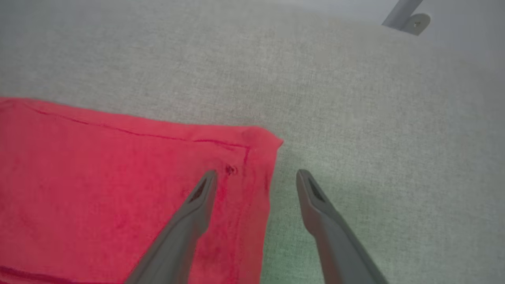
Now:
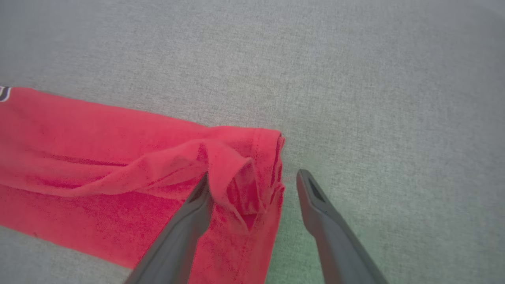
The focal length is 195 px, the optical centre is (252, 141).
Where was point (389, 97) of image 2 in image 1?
[386, 222]
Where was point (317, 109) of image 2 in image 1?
[304, 250]
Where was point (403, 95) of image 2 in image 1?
[401, 218]
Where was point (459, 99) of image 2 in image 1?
[458, 216]
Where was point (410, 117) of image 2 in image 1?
[406, 250]
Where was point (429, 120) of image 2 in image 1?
[425, 252]
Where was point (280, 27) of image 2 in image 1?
[260, 120]
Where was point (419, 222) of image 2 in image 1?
out of view
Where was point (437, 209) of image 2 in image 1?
out of view
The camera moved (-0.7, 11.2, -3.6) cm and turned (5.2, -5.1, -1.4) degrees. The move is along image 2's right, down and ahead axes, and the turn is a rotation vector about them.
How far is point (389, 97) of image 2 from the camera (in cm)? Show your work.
Match in image 1: (386, 222)
Lens distortion: small
Corrected for the turn = (386, 222) rotated by (-5.2, 5.1, 1.4) degrees = (418, 254)
Shift in y = 254 - 97 = 157 px
Pixels from centre = 254 - 141 = 113 px
Depth = (focal length * move down - pixels from centre * move ahead) / shift = (195 * 11.2 - 113 * (-3.6)) / 157 = (2184 - (-406.8)) / 157 = 2590.8 / 157 = 16.5 cm
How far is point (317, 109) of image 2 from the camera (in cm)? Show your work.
Match in image 1: (304, 250)
Lens distortion: small
Corrected for the turn = (304, 250) rotated by (-5.2, 5.1, 1.4) degrees = (324, 280)
Shift in y = 280 - 109 = 171 px
Pixels from centre = 280 - 141 = 139 px
Depth = (focal length * move down - pixels from centre * move ahead) / shift = (195 * 11.2 - 139 * (-3.6)) / 171 = (2184 - (-500.4)) / 171 = 2684.4 / 171 = 15.7 cm
